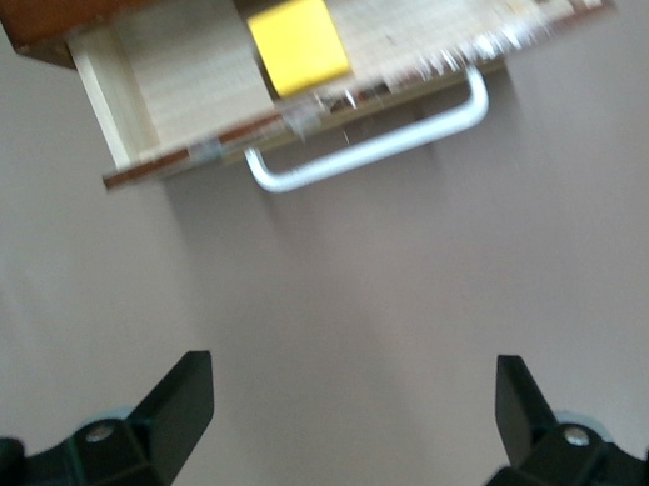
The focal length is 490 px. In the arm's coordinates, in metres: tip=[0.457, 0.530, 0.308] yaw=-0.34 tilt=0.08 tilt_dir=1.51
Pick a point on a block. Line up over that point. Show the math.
Block: pixel (296, 41)
Spot straight below the gripper: (384, 237)
Gap right in the image ≈ -0.047 m
Gap up in the image ≈ 0.148 m
Image right, in the arm's axes = (cos(yaw), sin(yaw)) = (cos(-0.34), sin(-0.34)) = (0.943, -0.333)
Image up, in the arm's axes = (-sin(yaw), cos(yaw)) = (0.333, 0.943)
Move = gap right · image right + gap up · image up = -0.047 · (0.943, -0.333) + 0.148 · (0.333, 0.943) = (0.005, 0.155) m
Goal = tip + move = (0.457, 0.530) + (0.005, 0.155) = (0.462, 0.685) m
Distance to move = √(0.005² + 0.155²) = 0.155 m
Lined up to begin with (within 0.02 m)? 0.155 ≥ 0.02, so no
